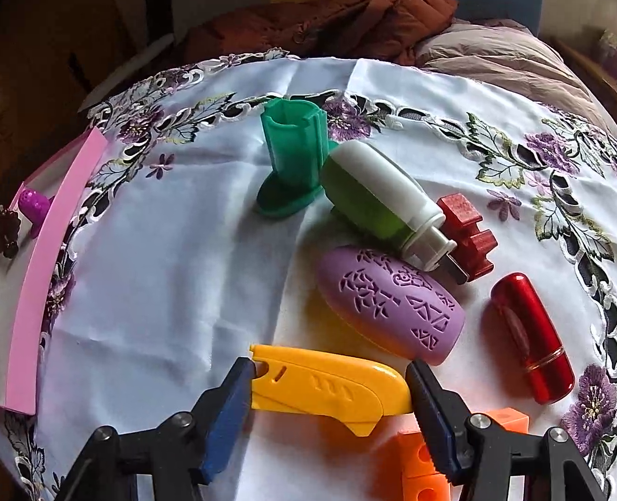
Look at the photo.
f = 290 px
(1) what is distance of pixel <245, 323> to the camera
In mm, please. Digits only.
Solution: 143
(2) what is distance of pixel <283, 200> to the camera
In mm, please. Digits only.
Solution: 176
(3) what is distance of pixel <188, 380> to the camera
In mm, please. Digits only.
Solution: 128
